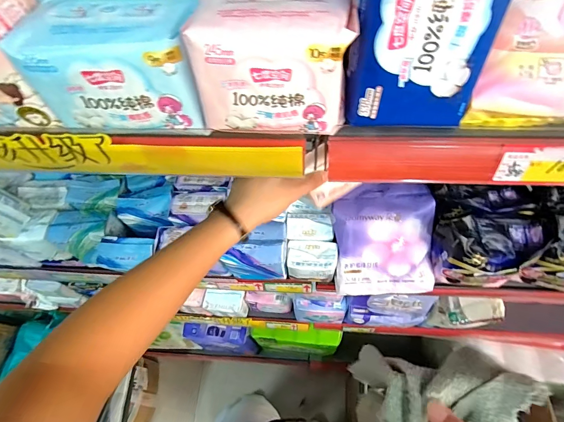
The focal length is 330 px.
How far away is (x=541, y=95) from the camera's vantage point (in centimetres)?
23.1

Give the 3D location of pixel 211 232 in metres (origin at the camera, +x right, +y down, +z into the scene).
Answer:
(-0.076, 0.023, 0.358)

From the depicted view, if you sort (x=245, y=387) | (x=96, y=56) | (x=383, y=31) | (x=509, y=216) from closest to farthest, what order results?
(x=383, y=31) < (x=96, y=56) < (x=509, y=216) < (x=245, y=387)

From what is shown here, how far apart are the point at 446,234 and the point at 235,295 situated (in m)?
0.554

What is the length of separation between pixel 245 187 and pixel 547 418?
3.337 feet

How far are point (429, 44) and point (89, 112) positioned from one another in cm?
25.0

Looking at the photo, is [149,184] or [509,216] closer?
[509,216]

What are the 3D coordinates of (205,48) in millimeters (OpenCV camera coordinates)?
(-47, -101, 202)

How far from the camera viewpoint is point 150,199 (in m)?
0.565

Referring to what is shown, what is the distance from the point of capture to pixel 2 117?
0.892ft

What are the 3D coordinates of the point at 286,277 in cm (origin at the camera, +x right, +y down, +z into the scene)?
(0.9, 11.9, 59.1)

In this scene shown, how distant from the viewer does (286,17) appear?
19.8cm

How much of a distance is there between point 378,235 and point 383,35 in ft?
1.161

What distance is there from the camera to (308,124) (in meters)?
0.249

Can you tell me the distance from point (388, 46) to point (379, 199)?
361 millimetres

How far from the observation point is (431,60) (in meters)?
0.208

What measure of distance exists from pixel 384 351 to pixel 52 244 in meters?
1.039

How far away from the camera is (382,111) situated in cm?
23.7

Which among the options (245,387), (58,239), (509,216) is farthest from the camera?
(245,387)

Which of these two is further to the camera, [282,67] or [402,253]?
[402,253]

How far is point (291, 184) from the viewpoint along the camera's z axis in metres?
0.376

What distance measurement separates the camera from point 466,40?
0.652 feet

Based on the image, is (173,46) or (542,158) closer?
(173,46)
